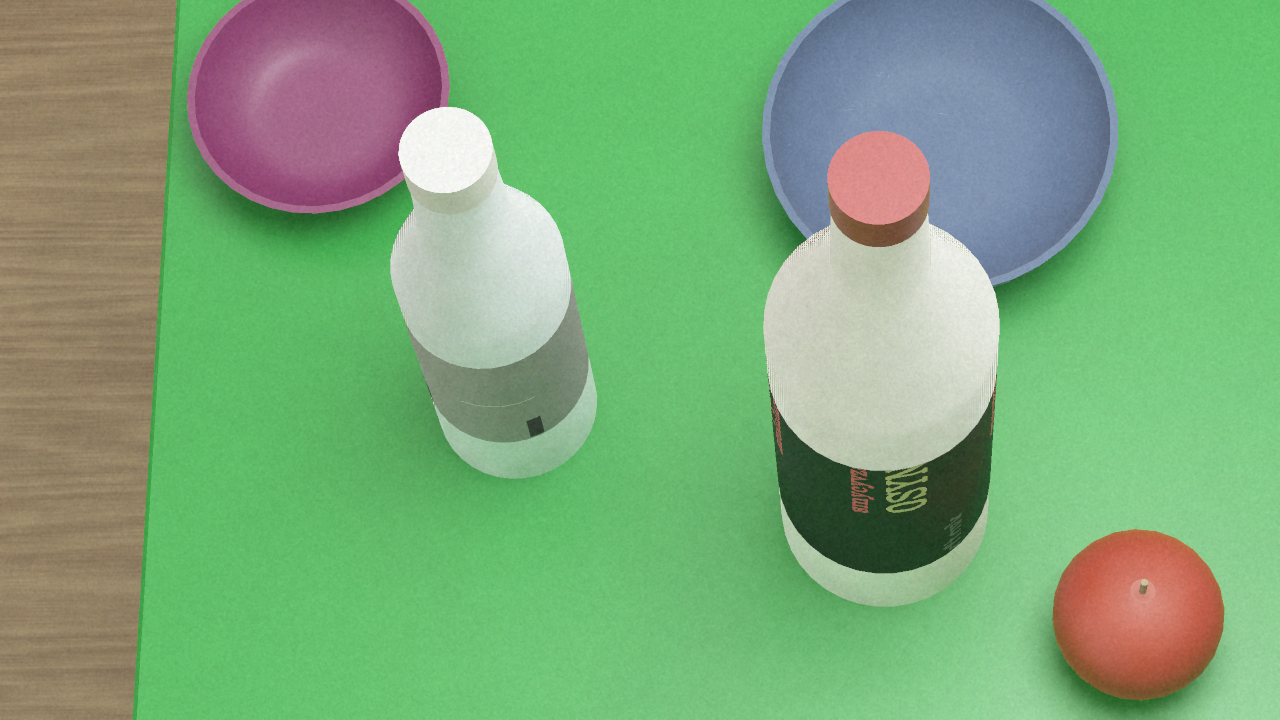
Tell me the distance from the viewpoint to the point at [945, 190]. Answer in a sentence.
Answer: From where the picture was taken, the point at [945, 190] is about 139 centimetres away.
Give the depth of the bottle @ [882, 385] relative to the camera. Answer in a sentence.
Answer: The bottle @ [882, 385] appears at a camera distance of 115 centimetres.
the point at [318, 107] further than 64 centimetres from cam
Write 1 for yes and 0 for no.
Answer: 1
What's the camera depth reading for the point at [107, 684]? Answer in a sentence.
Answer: Along the camera's viewing axis, the point at [107, 684] is 226 centimetres out.
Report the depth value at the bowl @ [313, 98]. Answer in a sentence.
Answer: The distance between the lens and the bowl @ [313, 98] is 142 centimetres.
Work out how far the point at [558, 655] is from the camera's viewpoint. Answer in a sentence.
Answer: From where the picture was taken, the point at [558, 655] is about 134 centimetres away.
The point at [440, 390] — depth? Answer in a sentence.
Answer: Looking through the camera, the point at [440, 390] is about 130 centimetres away.
